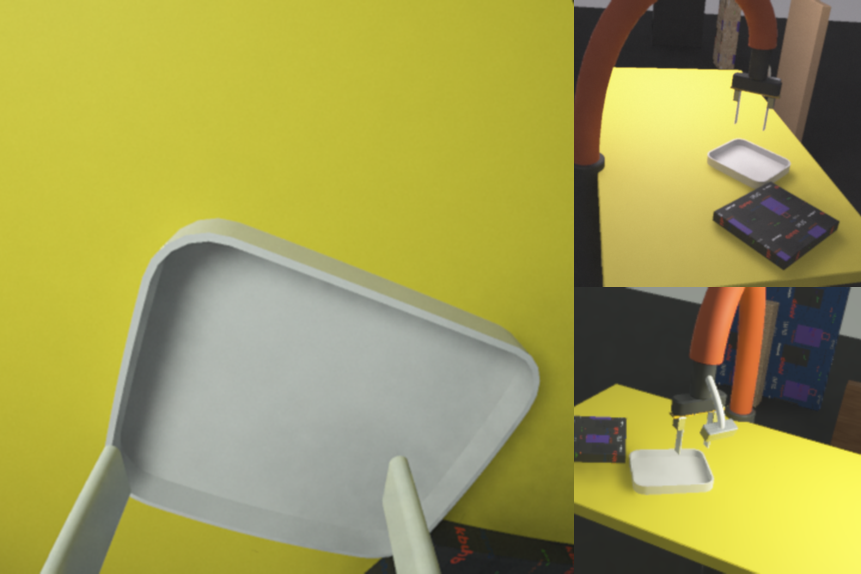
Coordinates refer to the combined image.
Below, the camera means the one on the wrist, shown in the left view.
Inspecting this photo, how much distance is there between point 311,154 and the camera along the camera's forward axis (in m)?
0.160

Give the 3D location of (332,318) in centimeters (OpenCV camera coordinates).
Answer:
(1.8, 1.3, 18.2)

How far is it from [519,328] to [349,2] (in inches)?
6.20

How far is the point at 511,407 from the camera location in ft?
0.615

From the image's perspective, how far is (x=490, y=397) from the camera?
0.197m

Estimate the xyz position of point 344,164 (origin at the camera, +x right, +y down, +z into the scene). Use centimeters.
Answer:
(2.2, -4.6, 16.1)

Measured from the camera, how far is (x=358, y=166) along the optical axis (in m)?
0.161

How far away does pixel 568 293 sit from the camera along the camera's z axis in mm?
180

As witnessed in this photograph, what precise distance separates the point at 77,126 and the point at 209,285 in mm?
85

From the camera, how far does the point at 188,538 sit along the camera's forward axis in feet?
0.800

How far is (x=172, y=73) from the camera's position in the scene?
0.149 metres

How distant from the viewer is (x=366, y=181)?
163 mm

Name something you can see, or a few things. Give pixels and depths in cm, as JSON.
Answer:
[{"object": "tray", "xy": [304, 391], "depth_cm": 19.5}]

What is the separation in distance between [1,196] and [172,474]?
0.162 metres

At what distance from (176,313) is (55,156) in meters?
0.083
